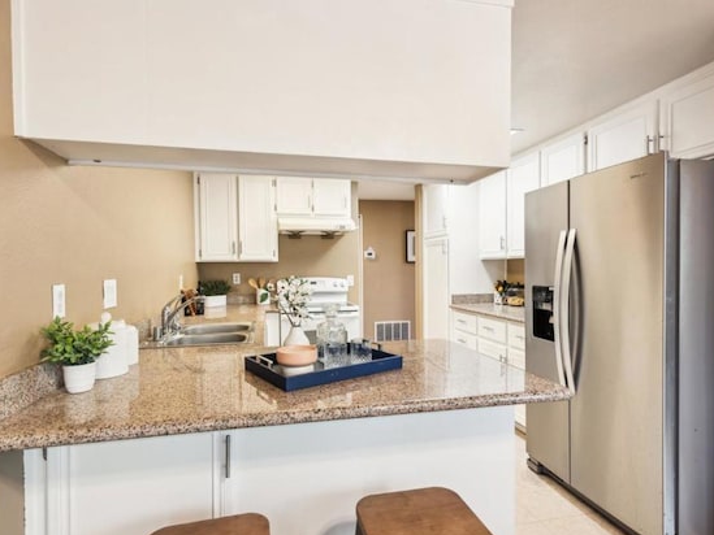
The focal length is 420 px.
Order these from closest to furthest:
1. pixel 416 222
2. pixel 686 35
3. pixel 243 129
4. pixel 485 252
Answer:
1. pixel 243 129
2. pixel 686 35
3. pixel 485 252
4. pixel 416 222

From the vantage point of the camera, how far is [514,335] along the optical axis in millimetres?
3159

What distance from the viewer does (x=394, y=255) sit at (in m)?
5.95

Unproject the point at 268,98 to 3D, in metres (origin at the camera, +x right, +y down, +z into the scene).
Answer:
(-0.28, -0.53, 1.31)

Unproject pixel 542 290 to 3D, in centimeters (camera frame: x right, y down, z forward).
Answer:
(111, 13, 252)

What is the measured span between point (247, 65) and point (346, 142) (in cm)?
38

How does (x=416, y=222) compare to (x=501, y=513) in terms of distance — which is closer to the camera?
(x=501, y=513)

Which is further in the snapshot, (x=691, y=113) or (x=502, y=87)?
(x=691, y=113)

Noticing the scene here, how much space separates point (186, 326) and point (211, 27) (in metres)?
1.91

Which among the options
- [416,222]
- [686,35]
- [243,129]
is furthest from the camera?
[416,222]

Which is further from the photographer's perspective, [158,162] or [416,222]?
[416,222]

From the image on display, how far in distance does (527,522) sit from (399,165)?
1.92 metres

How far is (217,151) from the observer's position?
131 centimetres

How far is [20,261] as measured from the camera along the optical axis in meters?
1.13

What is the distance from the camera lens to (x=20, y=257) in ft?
3.72

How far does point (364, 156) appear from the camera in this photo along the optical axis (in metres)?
1.41

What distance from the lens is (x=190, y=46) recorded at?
1249 mm

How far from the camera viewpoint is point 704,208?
182cm

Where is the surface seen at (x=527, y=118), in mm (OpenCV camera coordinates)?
(1165, -1020, 2890)

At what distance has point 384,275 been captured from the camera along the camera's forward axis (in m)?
5.92

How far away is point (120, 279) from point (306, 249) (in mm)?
2420

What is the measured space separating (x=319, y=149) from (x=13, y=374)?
107cm

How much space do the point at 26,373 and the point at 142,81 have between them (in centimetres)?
89
